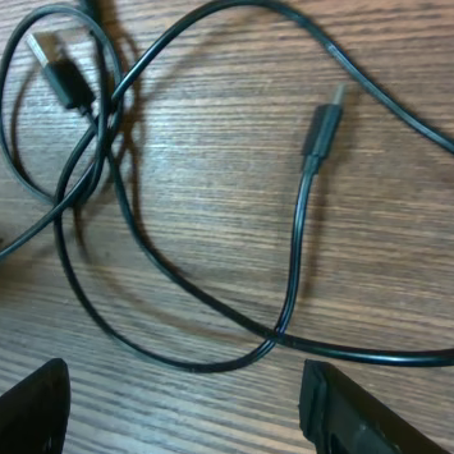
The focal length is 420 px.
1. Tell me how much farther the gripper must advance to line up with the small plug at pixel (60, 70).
9.8 cm.
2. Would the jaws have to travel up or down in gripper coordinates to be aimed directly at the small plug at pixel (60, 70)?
Up.
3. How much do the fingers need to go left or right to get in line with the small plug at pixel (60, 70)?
5.1 cm to the left.
